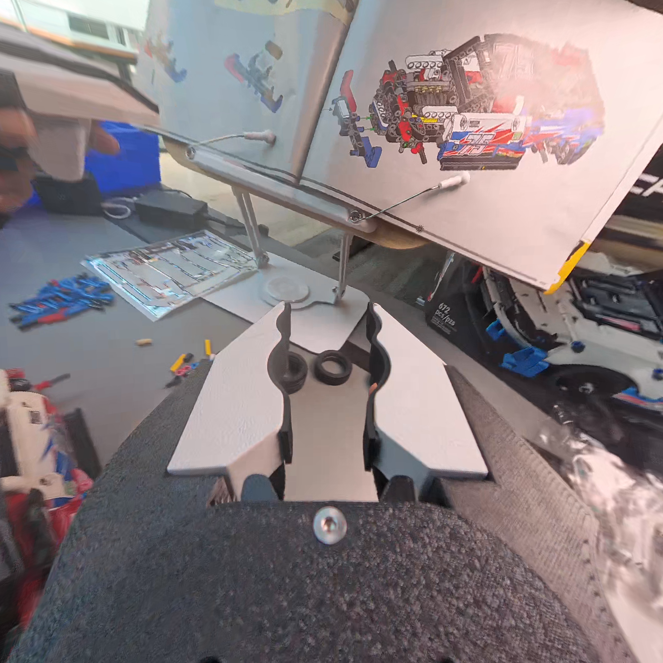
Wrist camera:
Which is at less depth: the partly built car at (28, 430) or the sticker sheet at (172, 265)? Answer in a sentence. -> Between the sticker sheet at (172, 265) and the partly built car at (28, 430), the nearer to the camera turns out to be the partly built car.
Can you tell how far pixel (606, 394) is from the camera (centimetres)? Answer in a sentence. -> Pixel (606, 394) has a depth from the camera of 28.3 cm.
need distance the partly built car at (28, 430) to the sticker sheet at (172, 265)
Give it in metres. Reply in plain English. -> Straight-line distance, the partly built car at (28, 430) to the sticker sheet at (172, 265): 0.284 m.
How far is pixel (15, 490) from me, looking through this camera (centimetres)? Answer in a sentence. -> The distance from the camera to pixel (15, 490) is 14.9 cm.
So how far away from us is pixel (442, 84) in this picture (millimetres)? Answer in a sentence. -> The distance between the lens and pixel (442, 84) is 206 mm.
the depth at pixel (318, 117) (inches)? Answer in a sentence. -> Measured from the camera, pixel (318, 117) is 9.5 in away.
